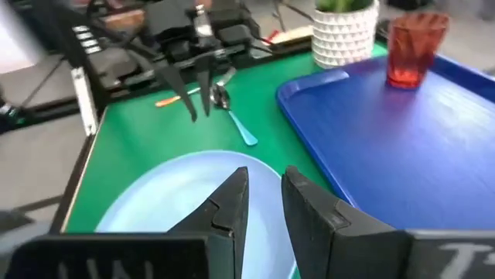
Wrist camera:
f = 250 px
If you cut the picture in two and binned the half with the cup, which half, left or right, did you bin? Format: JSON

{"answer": "right"}

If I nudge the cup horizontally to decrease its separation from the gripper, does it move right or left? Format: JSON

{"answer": "left"}

